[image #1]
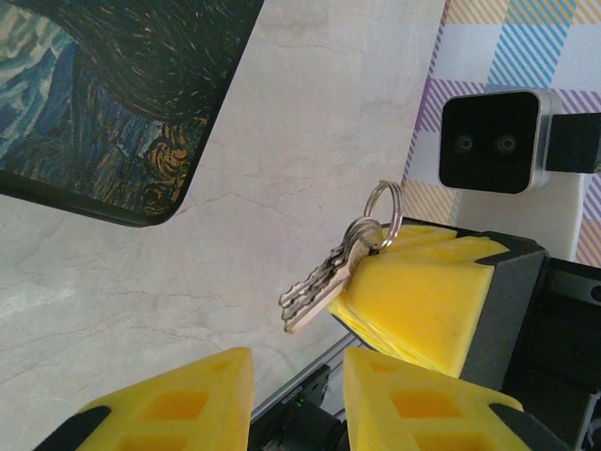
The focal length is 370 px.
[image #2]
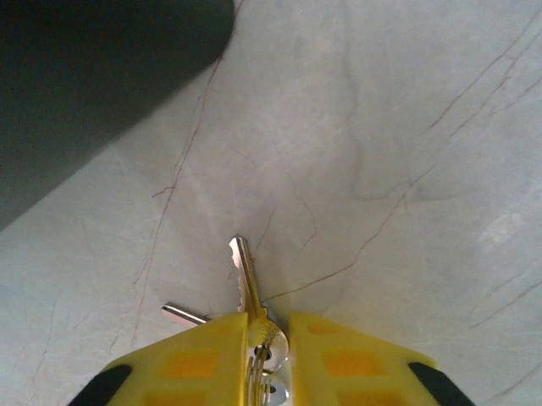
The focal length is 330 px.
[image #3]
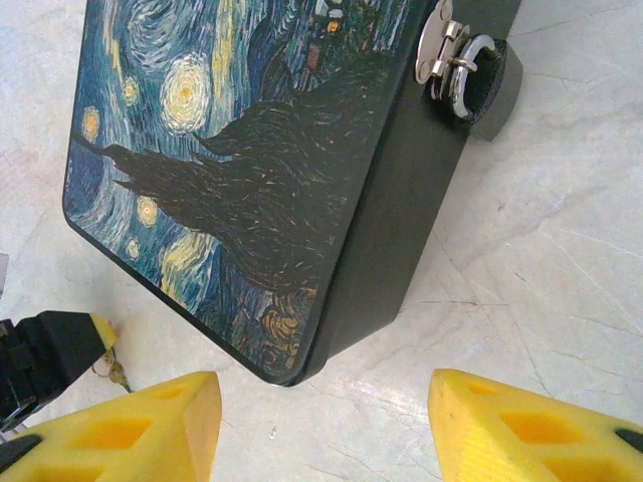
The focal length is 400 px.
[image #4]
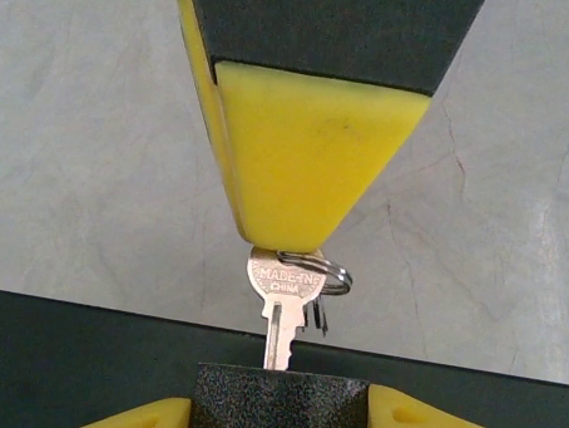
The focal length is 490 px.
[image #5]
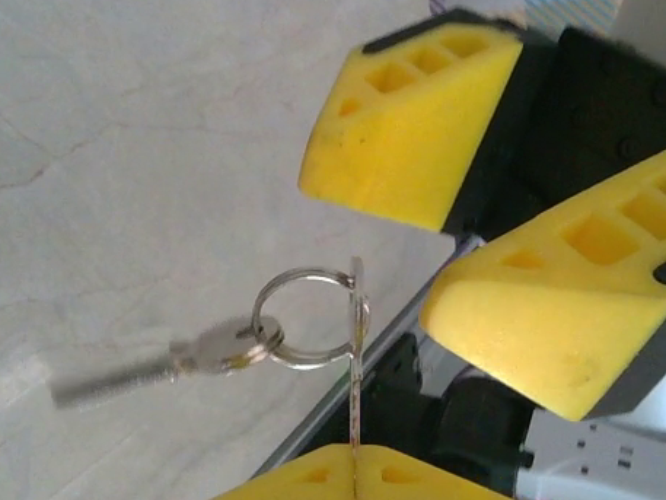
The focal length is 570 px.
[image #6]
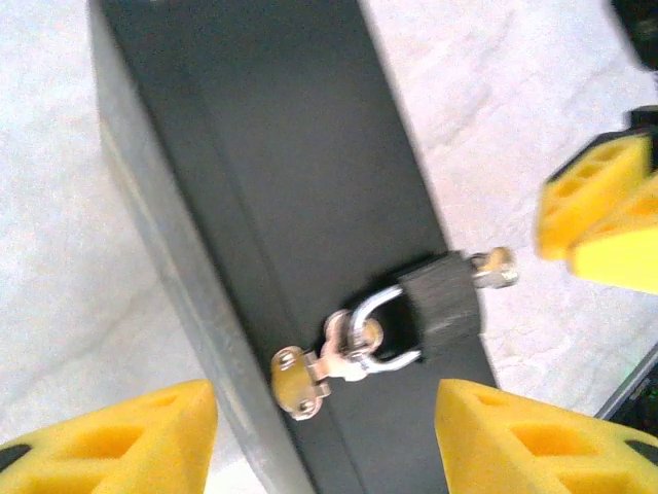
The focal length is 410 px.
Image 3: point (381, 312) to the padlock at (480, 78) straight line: 10.1 cm.
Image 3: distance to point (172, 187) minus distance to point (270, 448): -9.6 cm.
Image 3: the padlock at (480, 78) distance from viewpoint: 13.7 cm.
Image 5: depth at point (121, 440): 30.2 cm.
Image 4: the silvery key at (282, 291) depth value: 9.8 cm.
